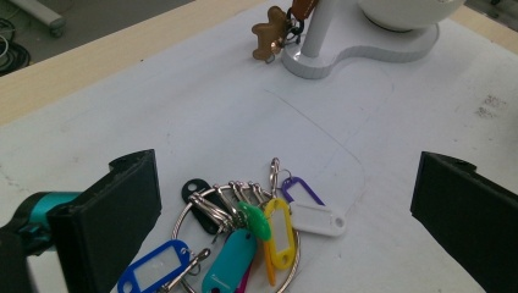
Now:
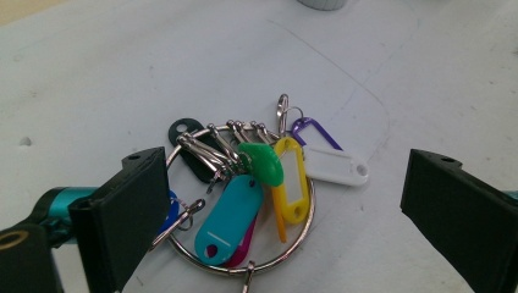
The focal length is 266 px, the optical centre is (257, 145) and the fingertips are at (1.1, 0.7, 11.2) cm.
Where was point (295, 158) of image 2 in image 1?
[282, 214]
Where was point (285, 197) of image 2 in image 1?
[274, 247]
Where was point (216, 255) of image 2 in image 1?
out of view
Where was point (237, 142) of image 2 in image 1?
[237, 199]
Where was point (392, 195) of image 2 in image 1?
[366, 244]
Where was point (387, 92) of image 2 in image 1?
[364, 151]
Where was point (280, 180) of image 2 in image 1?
[269, 236]
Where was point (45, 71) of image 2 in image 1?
[85, 139]
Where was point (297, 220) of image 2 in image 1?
[285, 266]
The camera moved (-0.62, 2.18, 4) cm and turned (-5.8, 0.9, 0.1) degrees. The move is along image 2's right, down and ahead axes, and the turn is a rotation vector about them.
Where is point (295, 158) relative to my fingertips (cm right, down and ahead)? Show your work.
Match in image 1: (282, 214)
Lens distortion: small
With the camera's turn undone = (282, 214) rotated by (5.8, -0.9, -0.1) degrees = (277, 186)
Parallax in y = 186 - 158 = 28 px
Pixels from centre = 186 - 145 = 41 px
Depth = (focal length * move down - pixels from centre * move ahead) / parallax = (266 * 2.18 - 41 * 4) / 28 = (579.88 - 164) / 28 = 415.88 / 28 = 14.9 cm
Right of the camera = (x - centre x) * depth / focal length = (295 - 257) * 14.9 / 266 = 2.1 cm
Down from the camera = (y - centre y) * depth / focal length = (158 - 145) * 14.9 / 266 = 0.7 cm
From the fingertips = (right, down, depth) - fingertips = (2.1, 0.7, 14.9) - (1.1, 0.7, 11.2) = (1.0, 0.0, 3.7) cm
Would the fingertips close on that exact spot? no
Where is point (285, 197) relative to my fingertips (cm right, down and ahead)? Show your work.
Match in image 1: (274, 247)
Lens distortion: small
With the camera's turn undone = (274, 247) rotated by (5.8, -0.9, -0.1) degrees = (269, 217)
Parallax in y = 217 - 197 = 20 px
Pixels from centre = 217 - 145 = 72 px
Depth = (focal length * move down - pixels from centre * move ahead) / parallax = (266 * 2.18 - 72 * 4) / 20 = (579.88 - 288) / 20 = 291.88 / 20 = 14.6 cm
Right of the camera = (x - centre x) * depth / focal length = (285 - 257) * 14.6 / 266 = 1.5 cm
Down from the camera = (y - centre y) * depth / focal length = (197 - 145) * 14.6 / 266 = 2.9 cm
From the fingertips = (right, down, depth) - fingertips = (1.5, 2.9, 14.6) - (1.1, 0.7, 11.2) = (0.4, 2.2, 3.4) cm
Would the fingertips close on that exact spot? no
